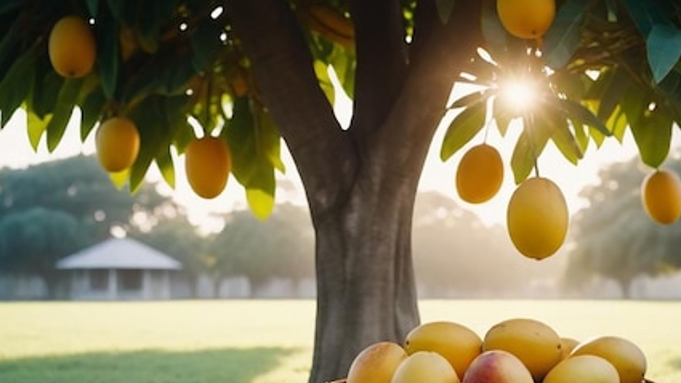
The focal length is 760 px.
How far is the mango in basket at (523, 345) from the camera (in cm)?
232.6
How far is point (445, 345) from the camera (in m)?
2.365
